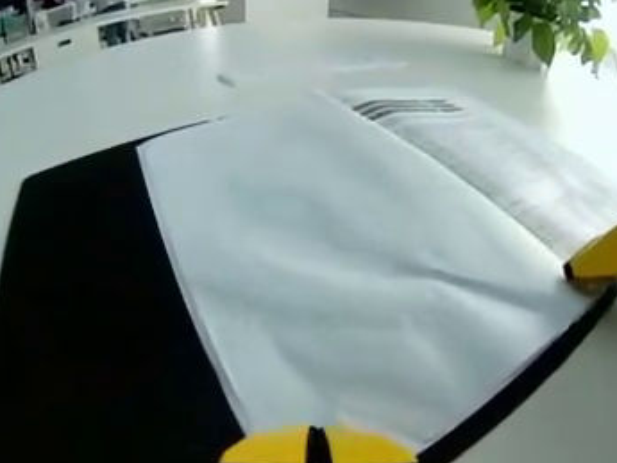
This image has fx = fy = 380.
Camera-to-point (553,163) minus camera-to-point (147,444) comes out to 16.7 centimeters.
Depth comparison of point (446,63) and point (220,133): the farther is point (446,63).
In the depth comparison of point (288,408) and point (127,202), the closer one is point (288,408).
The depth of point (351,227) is 20.5 centimeters.
